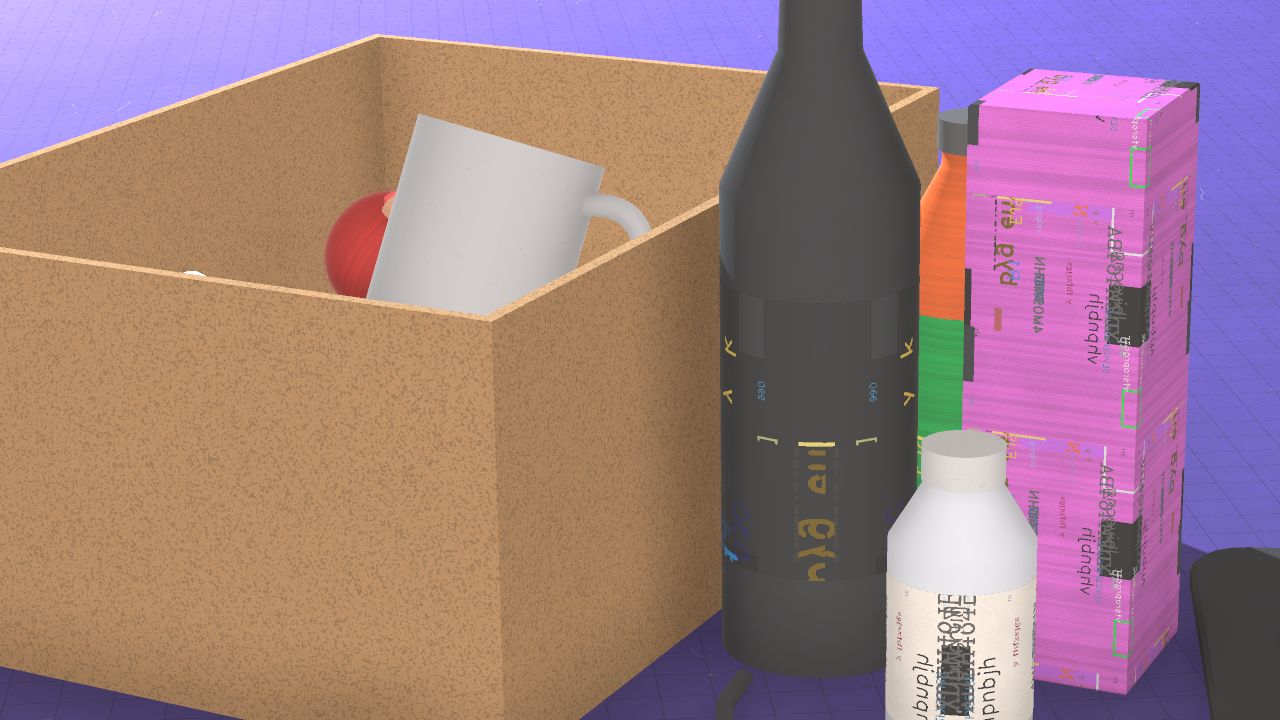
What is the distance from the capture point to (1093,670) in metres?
1.154

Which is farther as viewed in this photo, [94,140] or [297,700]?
[94,140]

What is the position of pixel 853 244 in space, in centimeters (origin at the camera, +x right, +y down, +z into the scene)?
(7.8, -4.2, 112.1)

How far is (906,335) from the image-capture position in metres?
1.147

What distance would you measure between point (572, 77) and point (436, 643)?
44.0 centimetres

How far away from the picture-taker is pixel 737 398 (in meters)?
1.156

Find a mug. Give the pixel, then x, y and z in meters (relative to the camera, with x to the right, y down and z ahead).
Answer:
(486, 220), at (-0.064, -0.058, 1.265)

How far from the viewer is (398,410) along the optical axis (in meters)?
1.070

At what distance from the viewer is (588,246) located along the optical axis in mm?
1482

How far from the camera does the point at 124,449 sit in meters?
1.134

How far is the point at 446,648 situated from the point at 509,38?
1.298 m

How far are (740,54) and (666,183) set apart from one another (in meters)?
0.833

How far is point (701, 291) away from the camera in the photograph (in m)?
1.185

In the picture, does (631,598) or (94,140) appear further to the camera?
(94,140)

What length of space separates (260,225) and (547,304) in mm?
389

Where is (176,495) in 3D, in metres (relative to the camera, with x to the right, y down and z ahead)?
(-0.171, 0.050, 1.128)

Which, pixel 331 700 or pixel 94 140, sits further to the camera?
pixel 94 140

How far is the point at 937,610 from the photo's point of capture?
1071 millimetres

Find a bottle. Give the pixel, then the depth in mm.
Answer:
(961,589), 1066 mm
